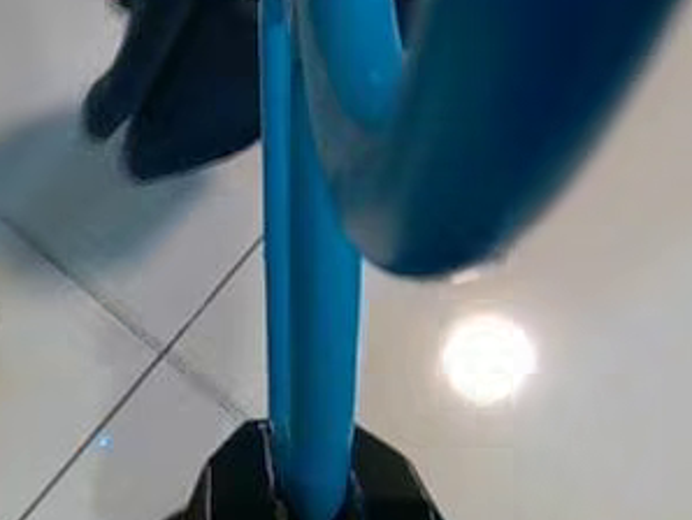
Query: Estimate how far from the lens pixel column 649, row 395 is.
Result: 807mm.
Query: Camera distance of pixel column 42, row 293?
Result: 750mm.
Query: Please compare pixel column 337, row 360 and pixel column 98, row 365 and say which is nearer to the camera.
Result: Pixel column 337, row 360.
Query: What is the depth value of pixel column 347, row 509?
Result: 86mm.
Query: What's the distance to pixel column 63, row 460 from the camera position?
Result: 730mm.
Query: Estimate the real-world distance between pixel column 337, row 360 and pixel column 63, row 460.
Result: 703mm.
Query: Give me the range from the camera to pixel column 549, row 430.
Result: 790mm.
